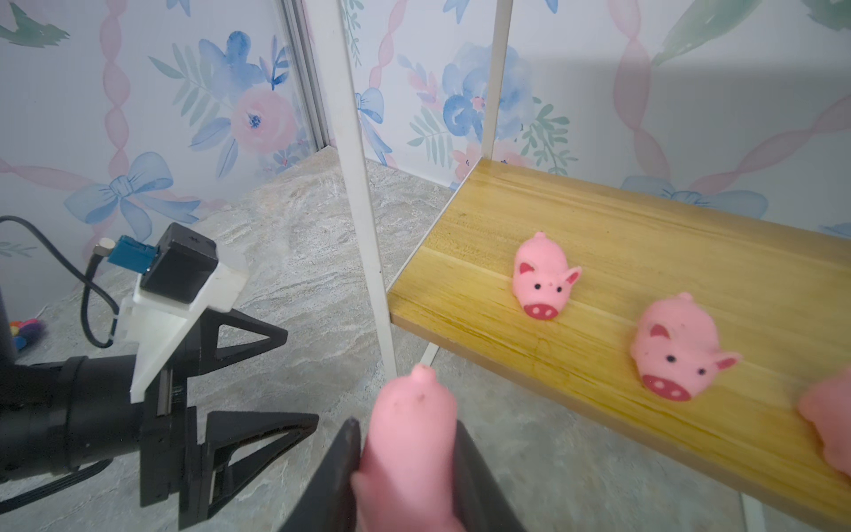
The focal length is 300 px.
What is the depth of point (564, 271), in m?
0.165
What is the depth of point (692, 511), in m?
0.242
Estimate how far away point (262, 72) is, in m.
0.591
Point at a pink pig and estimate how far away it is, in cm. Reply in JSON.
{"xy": [681, 359], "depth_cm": 13.1}
